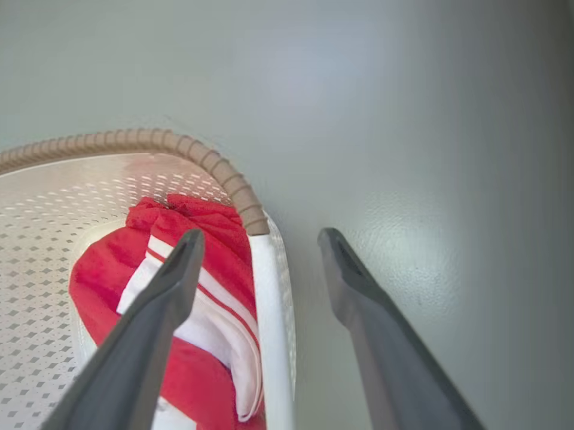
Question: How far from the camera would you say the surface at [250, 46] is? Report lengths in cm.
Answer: 24.1 centimeters

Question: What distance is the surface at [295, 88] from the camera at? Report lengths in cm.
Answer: 23.9 centimeters

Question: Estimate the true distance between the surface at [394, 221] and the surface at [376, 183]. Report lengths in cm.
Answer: 3.1 centimeters

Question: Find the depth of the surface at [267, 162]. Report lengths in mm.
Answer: 242 millimeters

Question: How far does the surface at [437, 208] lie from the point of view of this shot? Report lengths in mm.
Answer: 226 millimeters

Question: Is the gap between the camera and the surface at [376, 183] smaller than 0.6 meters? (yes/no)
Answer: yes

